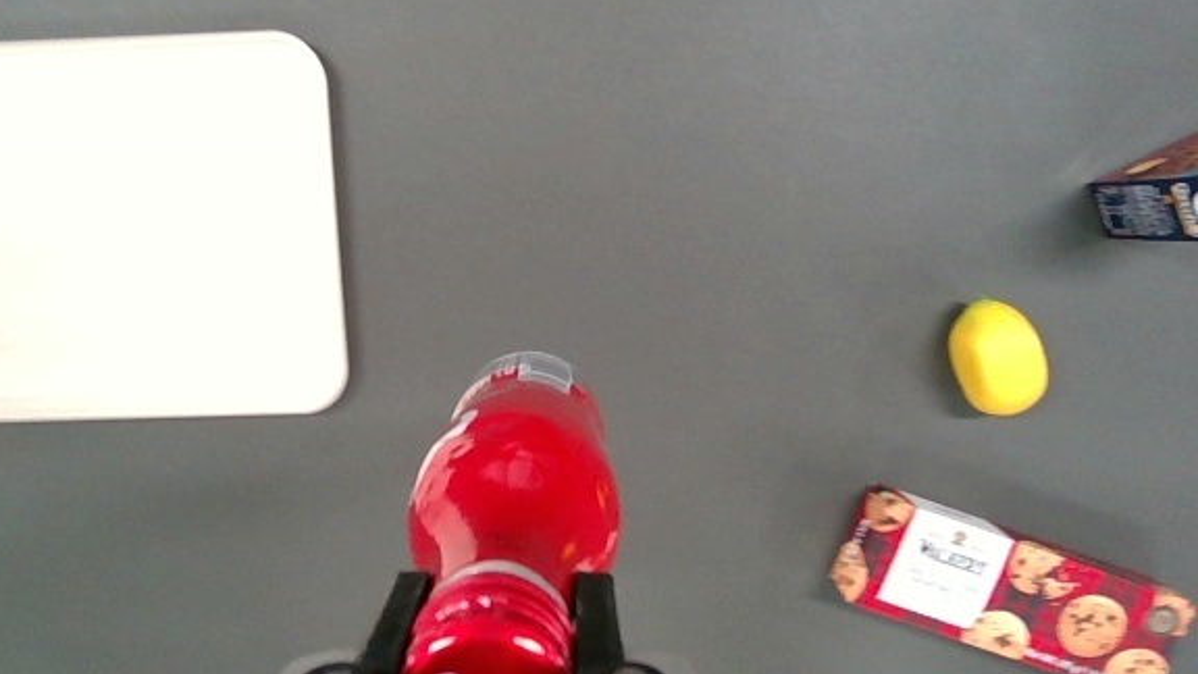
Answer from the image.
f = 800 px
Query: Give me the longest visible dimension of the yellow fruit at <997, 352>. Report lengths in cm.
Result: 8.1
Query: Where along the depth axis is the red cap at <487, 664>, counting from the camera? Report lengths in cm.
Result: 12.7
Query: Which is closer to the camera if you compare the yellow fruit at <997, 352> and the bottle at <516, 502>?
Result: bottle
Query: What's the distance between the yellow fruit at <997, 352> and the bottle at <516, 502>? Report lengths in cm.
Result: 47.9
